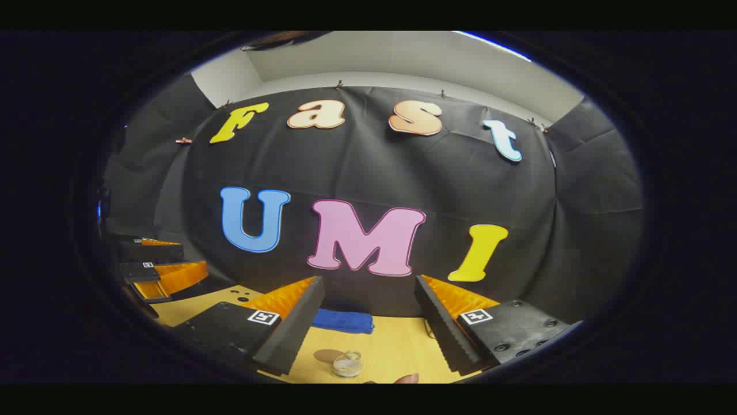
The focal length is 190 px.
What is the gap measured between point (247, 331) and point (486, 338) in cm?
10.1

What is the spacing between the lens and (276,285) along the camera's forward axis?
1.950ft

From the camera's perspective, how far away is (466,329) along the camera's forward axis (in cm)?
6.4

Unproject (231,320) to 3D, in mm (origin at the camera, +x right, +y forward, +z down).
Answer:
(-63, 63, 51)

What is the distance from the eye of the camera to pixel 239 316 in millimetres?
68

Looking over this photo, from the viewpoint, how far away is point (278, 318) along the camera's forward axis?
7.6 centimetres

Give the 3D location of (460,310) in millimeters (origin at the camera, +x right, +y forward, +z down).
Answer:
(54, 86, 53)

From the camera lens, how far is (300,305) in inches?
3.82

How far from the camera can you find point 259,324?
6.5cm

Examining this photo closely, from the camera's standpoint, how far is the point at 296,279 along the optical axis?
588 millimetres

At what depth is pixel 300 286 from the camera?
0.131 m

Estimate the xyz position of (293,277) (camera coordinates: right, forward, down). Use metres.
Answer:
(-0.234, 0.589, 0.198)

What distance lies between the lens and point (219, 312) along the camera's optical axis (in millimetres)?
66
